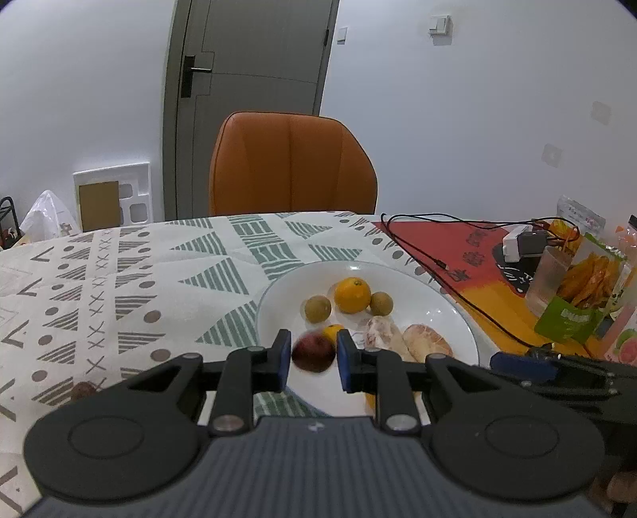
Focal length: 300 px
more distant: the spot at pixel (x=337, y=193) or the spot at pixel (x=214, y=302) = the spot at pixel (x=337, y=193)
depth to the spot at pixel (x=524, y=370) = 15.8 cm
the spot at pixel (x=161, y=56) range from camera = 104.2 cm
